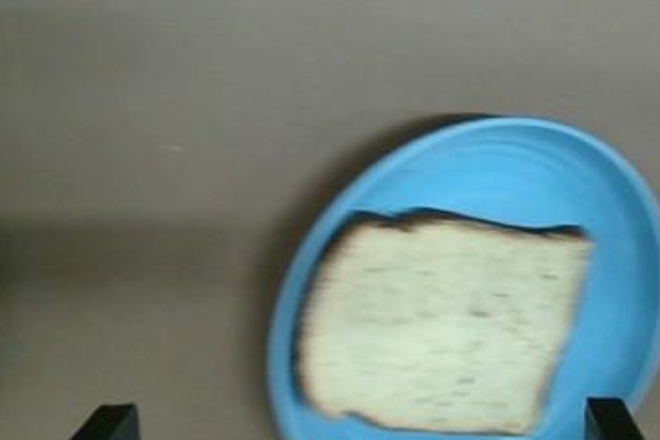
What's the image-vertical offset of the blue plate @ (521,173) from the gripper's line in the wrist camera?
up 0.027 meters
In this picture, the blue plate @ (521,173) is left of the gripper or right?
right
How much more forward travel do the fingers need to be level with the blue plate @ (521,173)?
approx. 0.190 meters
fingertips to the slice under 0.31 meters?
yes
